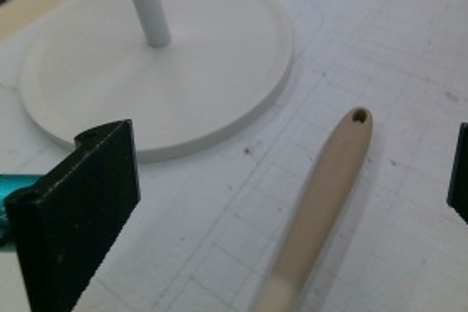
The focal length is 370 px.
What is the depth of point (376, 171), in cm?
21.7
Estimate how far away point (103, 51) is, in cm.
27.9
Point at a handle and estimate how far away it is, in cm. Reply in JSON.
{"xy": [344, 150], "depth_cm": 20.8}
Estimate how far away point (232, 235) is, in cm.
19.5
